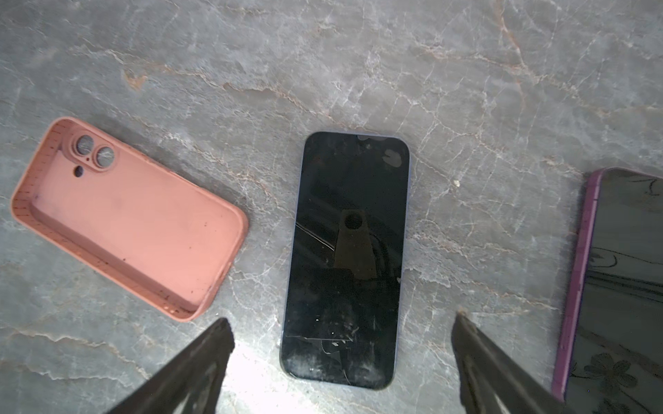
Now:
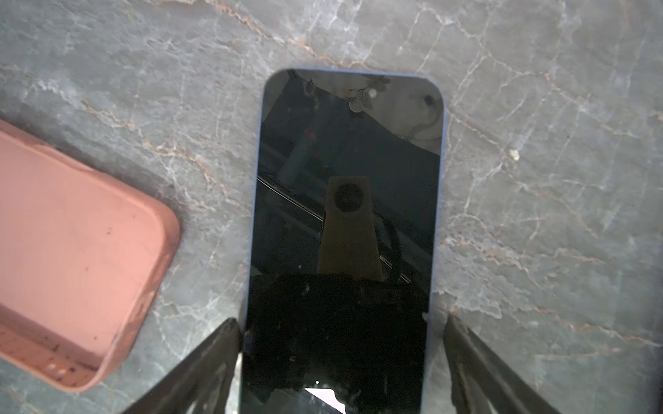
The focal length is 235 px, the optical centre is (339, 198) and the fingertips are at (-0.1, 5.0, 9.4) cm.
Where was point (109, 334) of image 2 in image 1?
[201, 290]
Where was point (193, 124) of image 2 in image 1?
[259, 160]
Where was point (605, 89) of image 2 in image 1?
[512, 144]
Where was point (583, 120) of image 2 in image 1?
[500, 163]
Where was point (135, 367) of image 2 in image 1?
[214, 312]
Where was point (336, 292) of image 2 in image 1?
[345, 280]
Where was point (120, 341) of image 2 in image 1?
[211, 291]
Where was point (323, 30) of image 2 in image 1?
[339, 107]
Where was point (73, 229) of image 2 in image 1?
[184, 223]
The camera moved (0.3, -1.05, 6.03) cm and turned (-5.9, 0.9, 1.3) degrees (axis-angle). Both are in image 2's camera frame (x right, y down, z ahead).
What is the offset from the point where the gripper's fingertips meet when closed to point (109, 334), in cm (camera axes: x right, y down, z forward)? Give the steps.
In image 1: (201, 290)
Lens distortion: small
Without the rotation = (201, 290) rotated by (5.9, -0.9, -1.3) degrees = (203, 267)
Disparity in x = 203 - 109 = 94 px
Pixels from centre = 203 - 339 = -136 px
Depth = (focal length * move right - pixels from centre * move ahead) / disparity = (235 * 0.3 - (-136) * 6.03) / 94 = (70.5 - (-820.08)) / 94 = 890.58 / 94 = 9.5 cm
Right of the camera: about -9.3 cm
Down from the camera: about 5.2 cm
Offset = (right, down, depth) - fingertips = (-9.3, 5.2, 9.5) - (-0.1, 5.0, 9.4) = (-9.2, 0.2, 0.1) cm
Would closing now pinch that exact spot? no
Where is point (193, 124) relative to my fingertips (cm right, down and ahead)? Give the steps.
In image 1: (259, 160)
Lens distortion: small
Without the rotation = (259, 160) rotated by (5.9, -0.9, -1.3) degrees = (252, 136)
Disparity in x = 252 - 193 = 59 px
Pixels from centre = 252 - 339 = -87 px
Depth = (focal length * move right - pixels from centre * move ahead) / disparity = (235 * 0.3 - (-87) * 6.03) / 59 = (70.5 - (-524.61)) / 59 = 595.11 / 59 = 10.1 cm
Right of the camera: about -6.3 cm
Down from the camera: about -3.0 cm
Offset = (right, down, depth) - fingertips = (-6.3, -3.0, 10.1) - (-0.1, 5.0, 9.4) = (-6.2, -8.0, 0.7) cm
Would closing now pinch that exact spot? no
